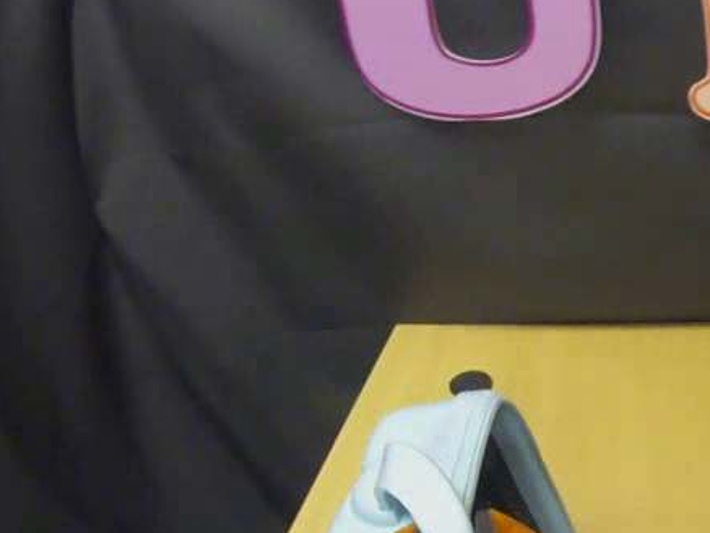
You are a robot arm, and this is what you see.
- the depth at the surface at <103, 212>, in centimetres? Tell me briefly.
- Looking through the camera, the surface at <103, 212> is about 70.1cm away.
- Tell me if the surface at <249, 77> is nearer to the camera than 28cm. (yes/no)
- No.
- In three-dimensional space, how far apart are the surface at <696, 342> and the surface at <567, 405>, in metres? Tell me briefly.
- The surface at <696, 342> and the surface at <567, 405> sit about 0.210m from each other.
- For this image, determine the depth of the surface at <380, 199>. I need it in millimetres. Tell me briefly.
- The distance from the camera to the surface at <380, 199> is 639mm.
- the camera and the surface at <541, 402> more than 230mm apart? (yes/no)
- Yes.
